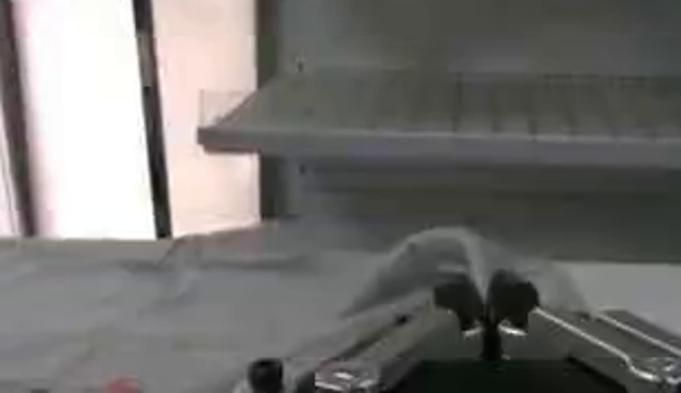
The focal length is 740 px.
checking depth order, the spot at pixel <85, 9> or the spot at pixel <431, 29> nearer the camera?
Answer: The spot at pixel <431, 29>
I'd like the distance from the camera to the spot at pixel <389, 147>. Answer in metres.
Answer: 1.03 m
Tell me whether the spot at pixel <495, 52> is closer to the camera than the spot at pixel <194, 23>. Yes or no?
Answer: Yes
